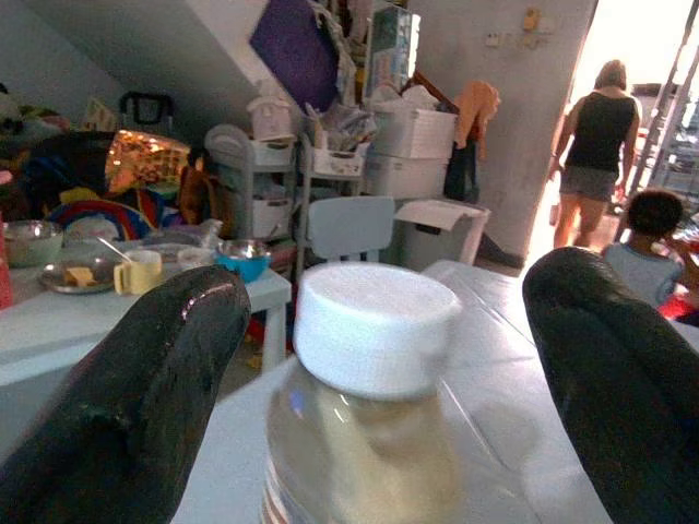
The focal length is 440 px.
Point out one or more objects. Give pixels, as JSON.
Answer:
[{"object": "white cap", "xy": [377, 325]}]

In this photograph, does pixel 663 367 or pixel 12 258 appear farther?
pixel 12 258

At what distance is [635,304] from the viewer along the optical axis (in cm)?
7.2

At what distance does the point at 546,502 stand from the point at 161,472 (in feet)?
0.761

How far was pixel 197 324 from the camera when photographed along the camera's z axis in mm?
75

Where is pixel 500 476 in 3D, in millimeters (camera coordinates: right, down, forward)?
(83, 120, 242)

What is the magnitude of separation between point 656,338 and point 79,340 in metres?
0.913

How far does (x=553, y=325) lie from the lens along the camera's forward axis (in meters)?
0.086

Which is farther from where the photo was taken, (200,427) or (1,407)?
(1,407)

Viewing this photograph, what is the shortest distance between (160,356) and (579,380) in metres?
0.069

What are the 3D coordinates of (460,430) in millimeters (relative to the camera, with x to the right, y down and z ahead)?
(69, 108, 276)

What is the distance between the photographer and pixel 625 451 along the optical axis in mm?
67

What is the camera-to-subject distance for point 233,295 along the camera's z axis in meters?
0.092

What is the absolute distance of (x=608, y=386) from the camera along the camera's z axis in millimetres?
69

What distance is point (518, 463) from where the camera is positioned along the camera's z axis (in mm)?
253

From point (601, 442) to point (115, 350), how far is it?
0.076 meters

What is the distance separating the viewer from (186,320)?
7.2 cm
